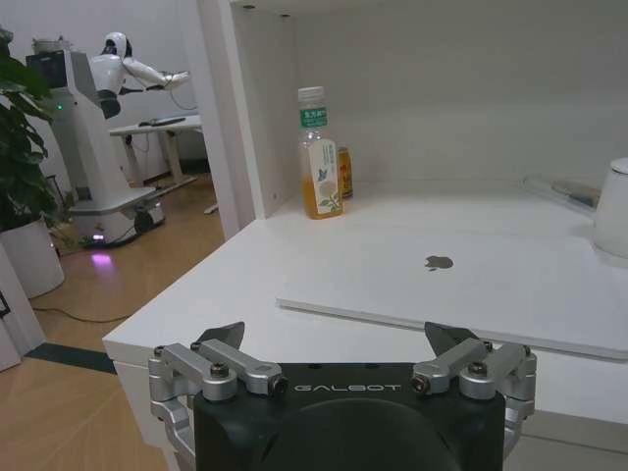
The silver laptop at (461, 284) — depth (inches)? 15.2in
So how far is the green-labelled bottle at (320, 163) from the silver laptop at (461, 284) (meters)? 0.304m
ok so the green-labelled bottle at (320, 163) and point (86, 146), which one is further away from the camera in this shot Point (86, 146)
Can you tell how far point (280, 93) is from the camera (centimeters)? 70.3cm
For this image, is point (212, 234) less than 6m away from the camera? Yes
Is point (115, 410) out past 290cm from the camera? No
